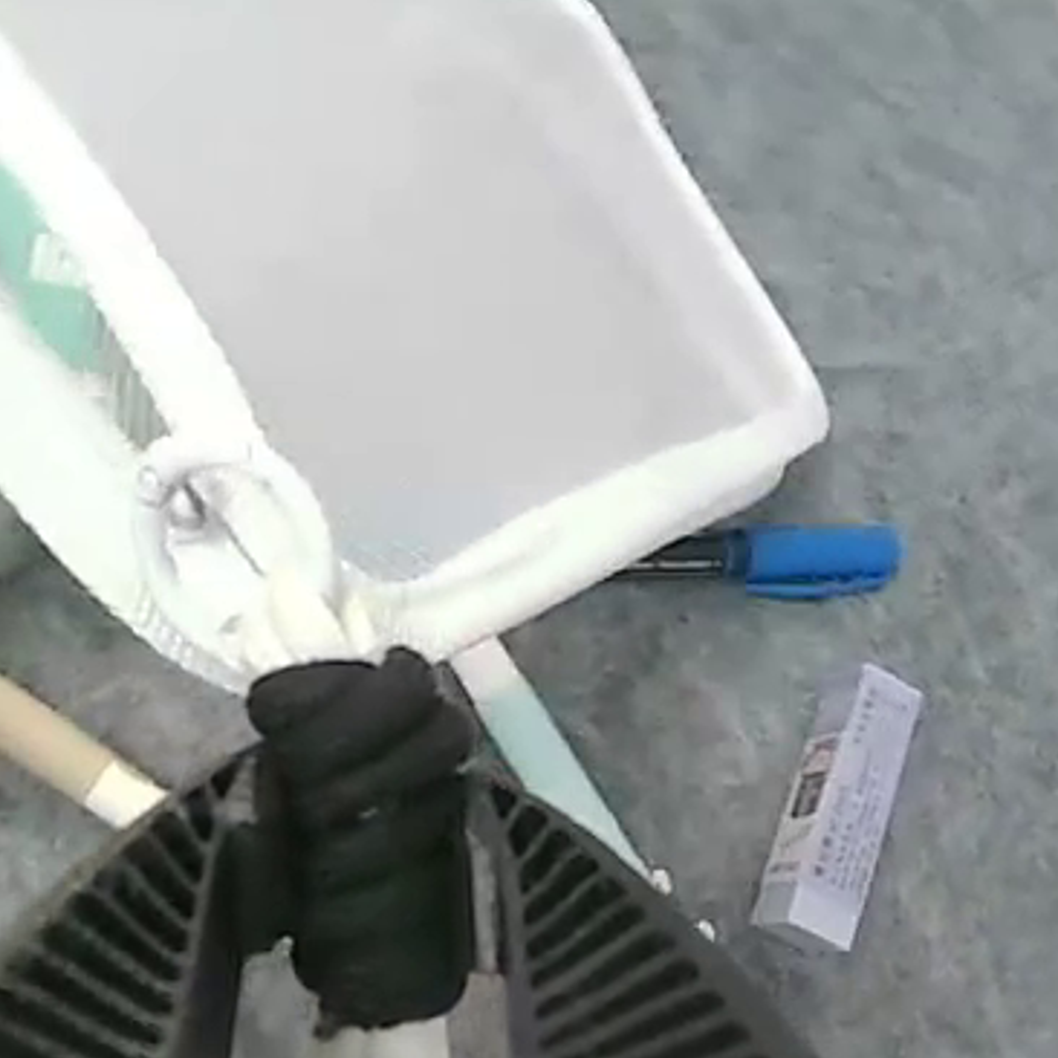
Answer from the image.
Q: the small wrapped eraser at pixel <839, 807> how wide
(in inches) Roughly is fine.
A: 1 in
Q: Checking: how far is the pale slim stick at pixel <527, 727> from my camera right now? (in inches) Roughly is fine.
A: 11 in
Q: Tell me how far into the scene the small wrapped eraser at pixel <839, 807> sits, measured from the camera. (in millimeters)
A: 282 mm
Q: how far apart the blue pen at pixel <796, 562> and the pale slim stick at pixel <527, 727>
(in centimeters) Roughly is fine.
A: 8 cm
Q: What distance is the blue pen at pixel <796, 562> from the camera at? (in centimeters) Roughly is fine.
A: 30 cm
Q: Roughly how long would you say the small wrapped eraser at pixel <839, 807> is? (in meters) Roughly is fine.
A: 0.06 m
